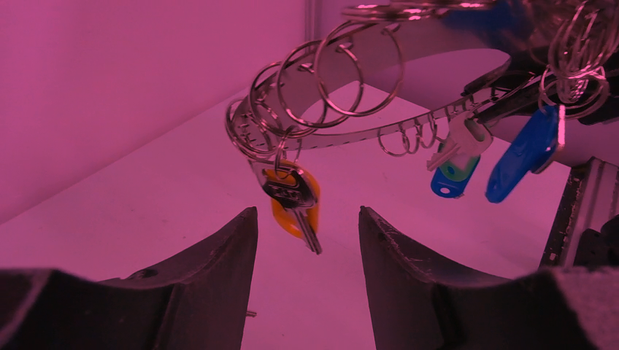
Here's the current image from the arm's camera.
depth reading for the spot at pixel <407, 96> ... 825mm.
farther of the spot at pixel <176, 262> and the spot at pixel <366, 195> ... The spot at pixel <366, 195>.
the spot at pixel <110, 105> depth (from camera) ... 559mm.
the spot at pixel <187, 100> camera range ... 681mm.
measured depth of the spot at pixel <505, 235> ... 510mm.
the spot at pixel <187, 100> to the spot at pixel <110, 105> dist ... 156mm.
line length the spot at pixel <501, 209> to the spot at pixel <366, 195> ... 236mm.
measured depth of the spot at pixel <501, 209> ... 545mm.
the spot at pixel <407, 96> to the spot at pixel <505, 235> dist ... 444mm.
